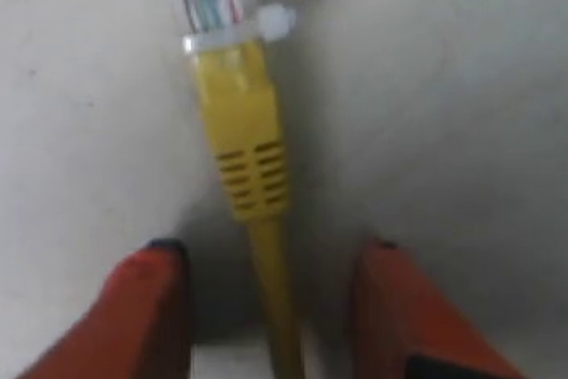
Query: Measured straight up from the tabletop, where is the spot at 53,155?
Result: 0.0 inches
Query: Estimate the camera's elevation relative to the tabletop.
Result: 4.6 inches
